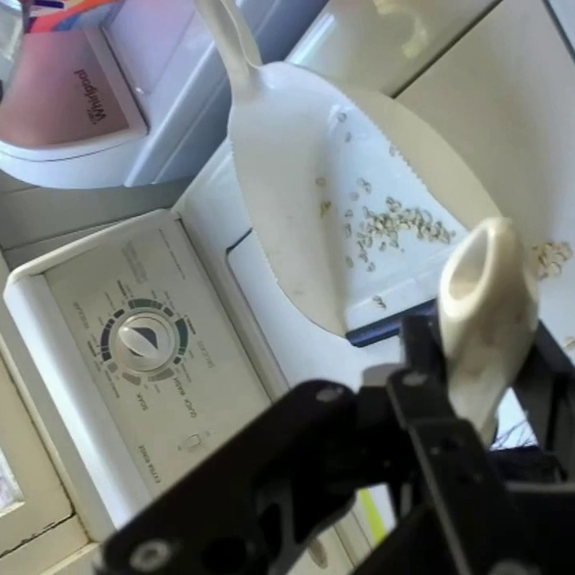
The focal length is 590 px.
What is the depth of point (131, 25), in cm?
63.9
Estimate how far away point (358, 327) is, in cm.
50.5
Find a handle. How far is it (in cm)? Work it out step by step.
Location: (486, 319)
Edges: (440, 335), (537, 326)
Size in the image = √((537 − 440)² + (335 − 326)²) = 97 px
Real size ≈ 2.5 cm
Distance = focal length × real size / size in the image = 590 × 2.5 / 97 = 15.2 cm
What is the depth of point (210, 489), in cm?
9.2
